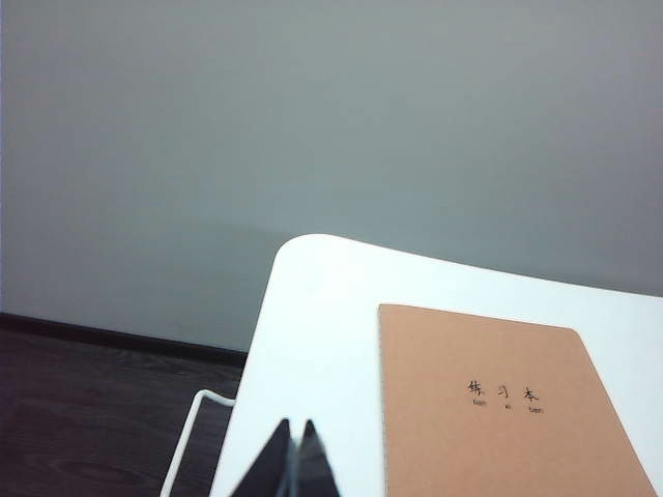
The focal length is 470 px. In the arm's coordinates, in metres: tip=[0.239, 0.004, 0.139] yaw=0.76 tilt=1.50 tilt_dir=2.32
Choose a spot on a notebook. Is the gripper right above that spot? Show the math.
Notebook: pixel (497, 405)
Going straight down, the gripper lands: below the image
Gap right in the image ≈ 0.142 m
Gap up in the image ≈ 0.168 m
Image right, in the arm's axes = (cos(yaw), sin(yaw)) = (cos(0.76), sin(0.76)) = (0.725, 0.689)
Image up, in the arm's axes = (-sin(yaw), cos(yaw)) = (-0.689, 0.725)
Move = gap right × image right + gap up × image up = 0.142 × (0.725, 0.689) + 0.168 × (-0.689, 0.725) = (-0.013, 0.220) m
Target = tip + move = (0.239, 0.004) + (-0.013, 0.220) = (0.226, 0.224) m
Distance to move = √((-0.013)² + 0.220²) = 0.220 m
Lined up (within 0.02 m)? 0.220 ≥ 0.02, so no
